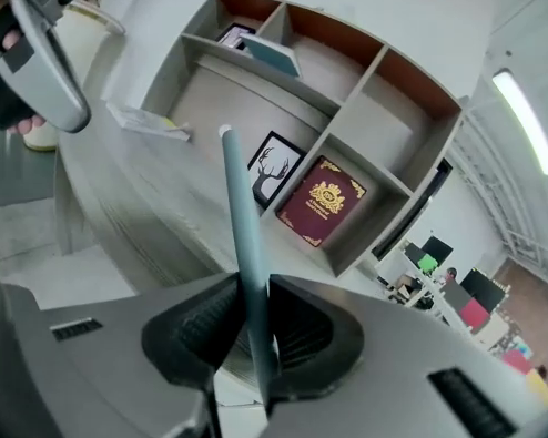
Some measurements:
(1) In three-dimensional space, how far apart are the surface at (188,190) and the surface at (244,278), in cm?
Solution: I get 28.2 cm.
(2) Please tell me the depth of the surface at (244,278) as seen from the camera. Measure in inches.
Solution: I'd estimate 4.1 in.
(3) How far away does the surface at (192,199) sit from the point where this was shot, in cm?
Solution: About 30.4 cm.
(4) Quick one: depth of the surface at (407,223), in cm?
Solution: Somewhere near 283.3 cm.
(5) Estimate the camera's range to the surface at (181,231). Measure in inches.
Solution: Roughly 8.9 in from the viewpoint.
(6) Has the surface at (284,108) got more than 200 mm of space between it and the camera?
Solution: yes
